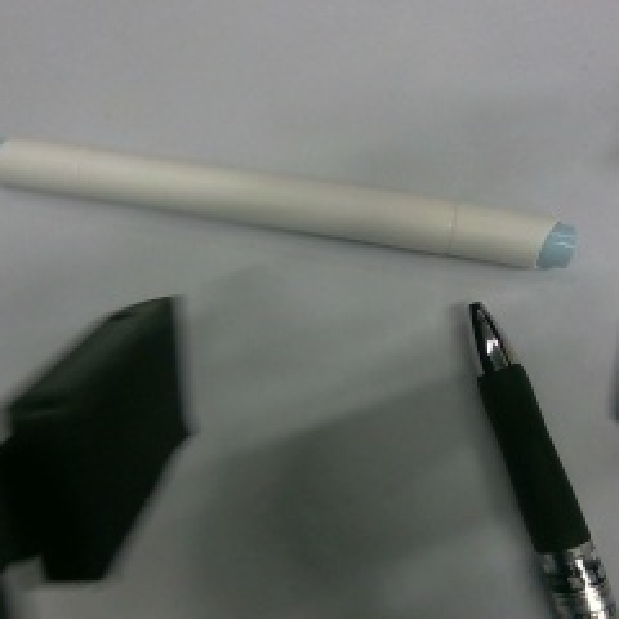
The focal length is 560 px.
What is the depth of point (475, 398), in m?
0.131
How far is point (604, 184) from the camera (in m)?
0.143
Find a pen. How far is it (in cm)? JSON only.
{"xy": [573, 571], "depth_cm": 11.3}
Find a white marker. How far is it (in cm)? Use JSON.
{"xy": [357, 212], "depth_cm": 13.3}
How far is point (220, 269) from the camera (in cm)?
14.1
